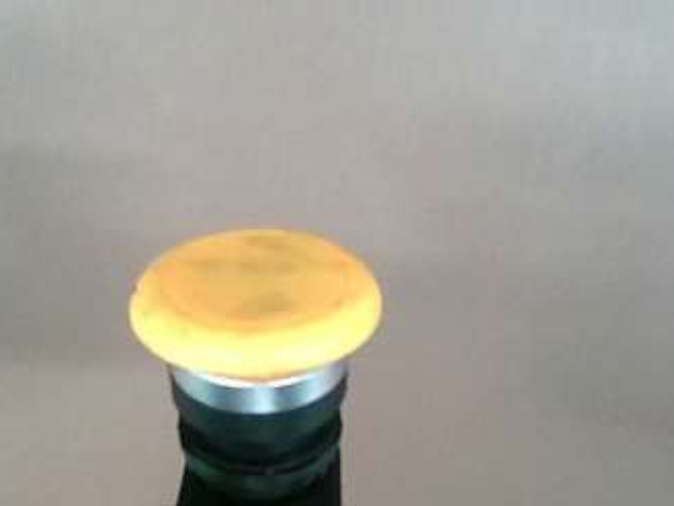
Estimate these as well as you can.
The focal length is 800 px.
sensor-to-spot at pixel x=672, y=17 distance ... 11.7 inches
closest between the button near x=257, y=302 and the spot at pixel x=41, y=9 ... The button near x=257, y=302
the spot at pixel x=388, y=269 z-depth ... 12.4 inches
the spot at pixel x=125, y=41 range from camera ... 11.3 inches
